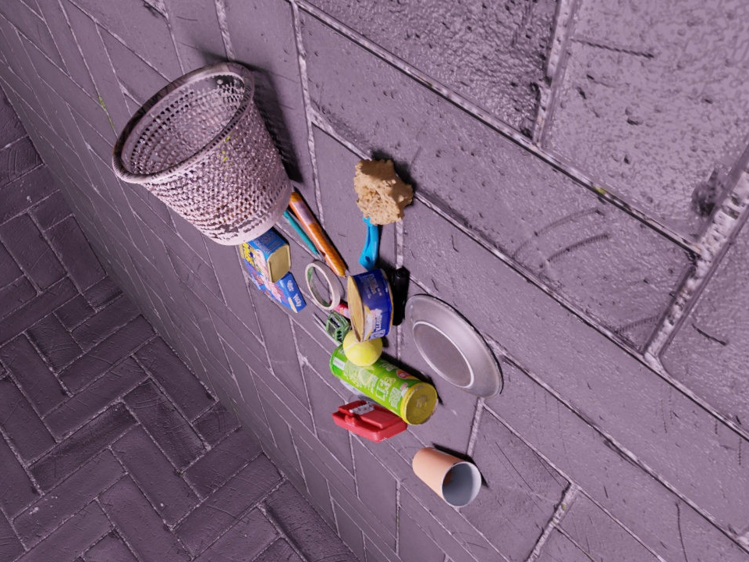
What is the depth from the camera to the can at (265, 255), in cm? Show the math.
Edge pixels: (258, 237), (280, 279)
Actual size across the line of sight ~ 8.6 cm
Size in pixels = sqrt((280 - 258)**2 + (279 - 237)**2) = 47 px
Focal length ~ 720 px
Distance = focal length * actual size / size in pixels = 720 * 8.6 / 47 = 131.7 cm
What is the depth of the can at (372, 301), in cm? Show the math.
Edge pixels: (364, 272), (375, 339)
Actual size across the line of sight ~ 9.9 cm
Size in pixels = sqrt((375 - 364)**2 + (339 - 272)**2) = 68 px
Distance = focal length * actual size / size in pixels = 720 * 9.9 / 68 = 104.8 cm
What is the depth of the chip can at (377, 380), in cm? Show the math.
Edge pixels: (330, 356), (434, 412)
Actual size across the line of sight ~ 19.9 cm
Size in pixels = sqrt((434 - 330)**2 + (412 - 356)**2) = 118 px
Distance = focal length * actual size / size in pixels = 720 * 19.9 / 118 = 121.4 cm
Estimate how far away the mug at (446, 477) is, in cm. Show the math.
Edge pixels: (421, 448), (476, 497)
Actual size across the line of sight ~ 12.8 cm
Size in pixels = sqrt((476 - 421)**2 + (497 - 448)**2) = 74 px
Distance = focal length * actual size / size in pixels = 720 * 12.8 / 74 = 124.5 cm
